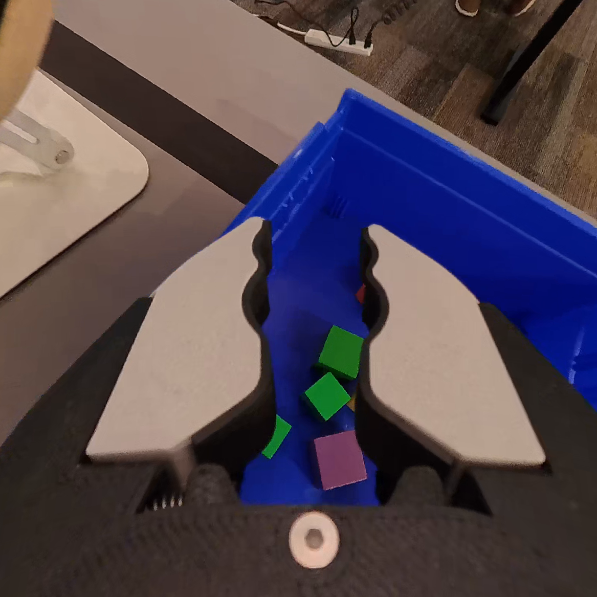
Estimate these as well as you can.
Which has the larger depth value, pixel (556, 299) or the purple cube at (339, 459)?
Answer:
Pixel (556, 299).
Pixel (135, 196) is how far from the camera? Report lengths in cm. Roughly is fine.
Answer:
About 29 centimeters.
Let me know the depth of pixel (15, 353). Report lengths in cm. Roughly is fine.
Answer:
About 25 centimeters.
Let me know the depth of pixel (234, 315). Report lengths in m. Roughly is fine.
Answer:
About 0.09 meters.
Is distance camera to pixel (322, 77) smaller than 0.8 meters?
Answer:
Yes.
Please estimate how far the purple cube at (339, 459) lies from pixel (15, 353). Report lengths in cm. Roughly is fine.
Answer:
About 19 centimeters.
